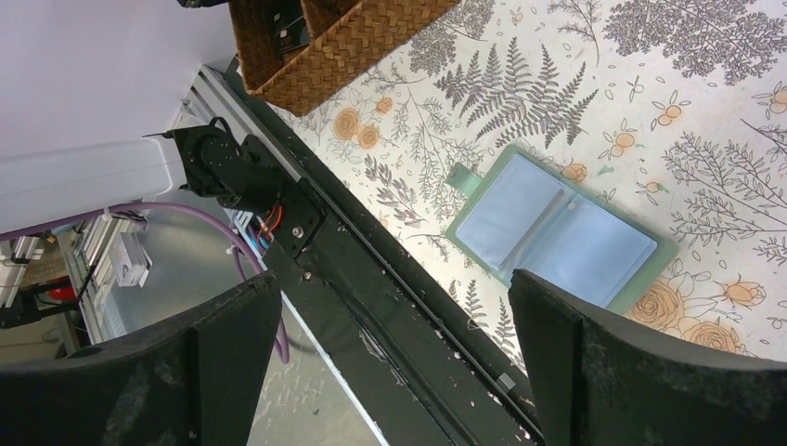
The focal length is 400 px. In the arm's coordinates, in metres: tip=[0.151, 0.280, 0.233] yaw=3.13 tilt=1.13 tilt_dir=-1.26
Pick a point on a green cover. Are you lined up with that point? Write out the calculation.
Green cover: at (460, 180)
Spot straight below the gripper: (548, 284)
Offset right in the picture ~ -0.069 m
Offset up in the picture ~ 0.094 m
Picture right, in the arm's axes = (cos(yaw), sin(yaw)) = (cos(3.13), sin(3.13)) = (-1.000, 0.012)
Picture up, in the arm's axes = (-sin(yaw), cos(yaw)) = (-0.012, -1.000)
Move = offset right * picture right + offset up * picture up = -0.069 * (-1.000, 0.012) + 0.094 * (-0.012, -1.000) = (0.068, -0.095) m
Goal = tip + move = (0.151, 0.280) + (0.068, -0.095) = (0.219, 0.185) m
Length of the move = sqrt(0.068**2 + (-0.095)**2) = 0.117 m
Lined up (within 0.02 m)? 0.117 >= 0.02, so no
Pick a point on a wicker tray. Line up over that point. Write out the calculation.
Wicker tray: at (356, 30)
Spot straight below the gripper: (548, 284)
Offset right in the picture ~ -0.157 m
Offset up in the picture ~ 0.255 m
Picture right, in the arm's axes = (cos(yaw), sin(yaw)) = (cos(3.13), sin(3.13)) = (-1.000, 0.012)
Picture up, in the arm's axes = (-sin(yaw), cos(yaw)) = (-0.012, -1.000)
Move = offset right * picture right + offset up * picture up = -0.157 * (-1.000, 0.012) + 0.255 * (-0.012, -1.000) = (0.154, -0.257) m
Goal = tip + move = (0.151, 0.280) + (0.154, -0.257) = (0.305, 0.023) m
Length of the move = sqrt(0.154**2 + (-0.257)**2) = 0.300 m
Lined up before the move (within 0.02 m)? 0.300 >= 0.02, so no
